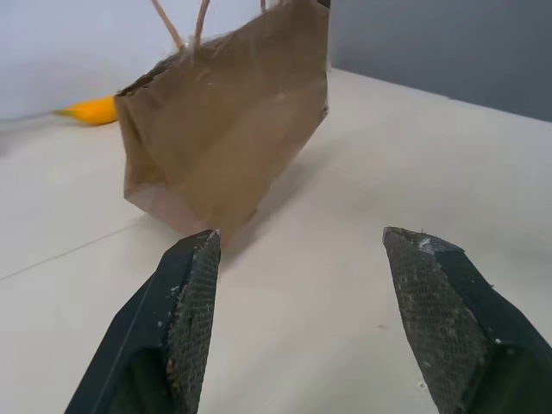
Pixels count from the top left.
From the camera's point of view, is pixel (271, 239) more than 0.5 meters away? no
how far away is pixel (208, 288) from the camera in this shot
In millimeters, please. 83 millimeters
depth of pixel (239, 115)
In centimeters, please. 27.1 centimeters
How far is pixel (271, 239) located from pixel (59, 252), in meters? 0.187 meters
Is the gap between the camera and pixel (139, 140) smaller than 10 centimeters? no
